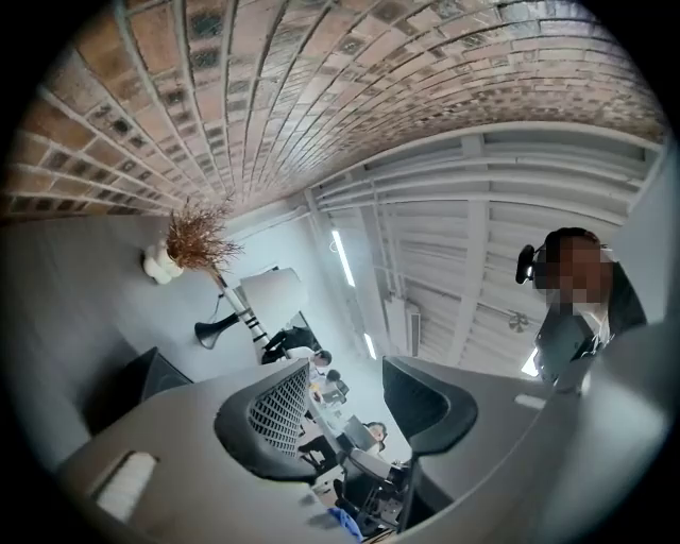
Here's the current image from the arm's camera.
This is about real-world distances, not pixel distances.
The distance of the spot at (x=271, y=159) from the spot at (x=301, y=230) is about 313 cm.
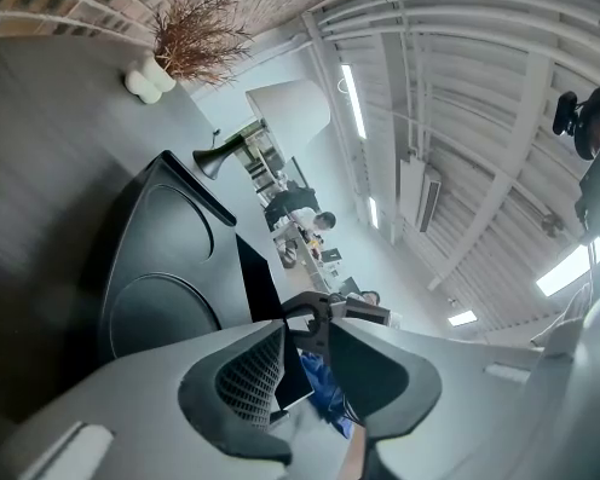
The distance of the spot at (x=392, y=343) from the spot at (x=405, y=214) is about 391 cm.
